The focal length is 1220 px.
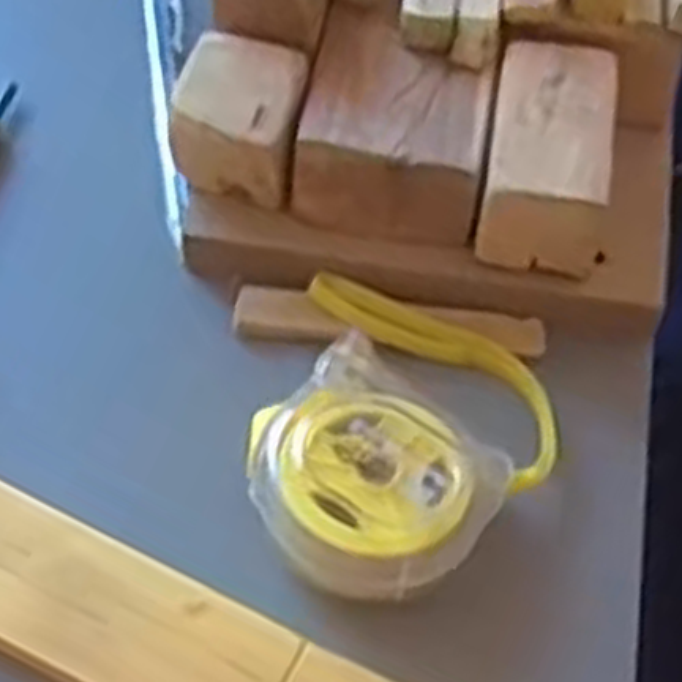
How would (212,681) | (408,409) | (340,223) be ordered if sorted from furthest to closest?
(340,223)
(408,409)
(212,681)

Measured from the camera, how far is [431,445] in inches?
13.96

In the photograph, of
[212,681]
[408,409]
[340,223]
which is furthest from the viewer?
[340,223]

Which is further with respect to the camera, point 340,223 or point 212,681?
point 340,223

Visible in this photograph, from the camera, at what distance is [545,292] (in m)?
0.40

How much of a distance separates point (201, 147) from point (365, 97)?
2.12 inches

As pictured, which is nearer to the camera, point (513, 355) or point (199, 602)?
point (199, 602)

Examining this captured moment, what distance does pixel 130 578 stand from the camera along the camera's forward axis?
1.107 feet

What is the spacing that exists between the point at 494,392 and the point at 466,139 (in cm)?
7.9

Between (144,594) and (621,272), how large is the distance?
0.19 metres

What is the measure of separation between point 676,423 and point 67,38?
0.34 m

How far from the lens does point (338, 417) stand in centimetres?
35.5

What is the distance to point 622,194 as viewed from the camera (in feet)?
1.35

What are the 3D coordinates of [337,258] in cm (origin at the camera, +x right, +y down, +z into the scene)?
(-0.1, -2.7, 41.4)

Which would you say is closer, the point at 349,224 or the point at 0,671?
the point at 0,671

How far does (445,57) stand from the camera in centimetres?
40.6

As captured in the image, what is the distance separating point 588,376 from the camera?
1.312 feet

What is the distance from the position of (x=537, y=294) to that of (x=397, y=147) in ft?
0.22

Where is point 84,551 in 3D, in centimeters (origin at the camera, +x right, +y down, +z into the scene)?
(-7.2, 5.9, 34.1)

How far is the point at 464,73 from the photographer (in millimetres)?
405

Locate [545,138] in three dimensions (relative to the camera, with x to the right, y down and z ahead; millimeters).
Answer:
(63, -61, 385)

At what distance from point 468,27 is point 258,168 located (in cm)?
8.1

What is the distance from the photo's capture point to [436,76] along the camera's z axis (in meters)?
0.40
